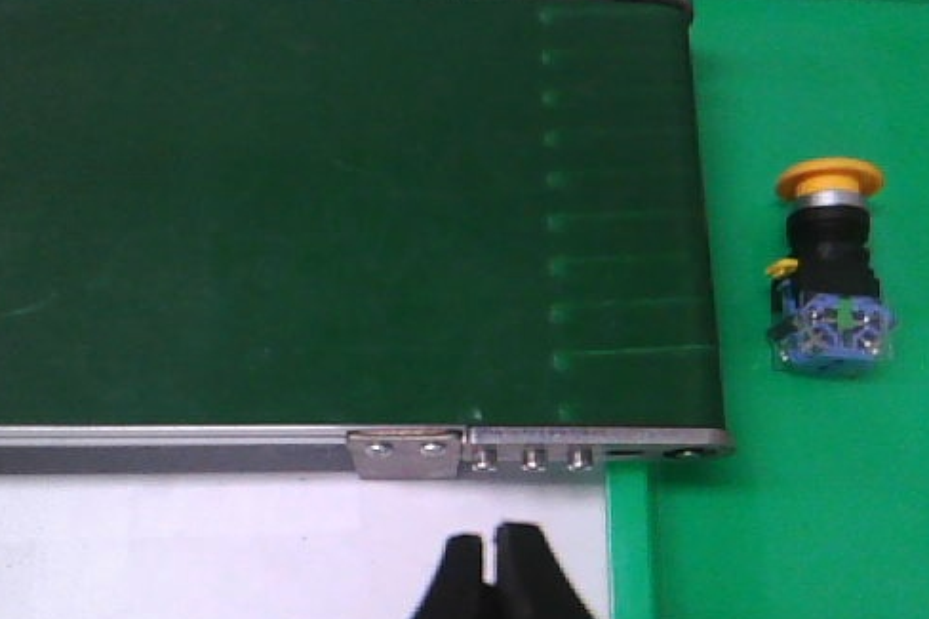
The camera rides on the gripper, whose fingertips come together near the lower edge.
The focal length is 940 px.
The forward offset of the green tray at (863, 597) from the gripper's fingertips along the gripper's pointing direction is 17.6 cm.
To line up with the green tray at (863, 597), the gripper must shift right.
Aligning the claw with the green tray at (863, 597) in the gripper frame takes 12.5 cm to the right and 12.3 cm down.
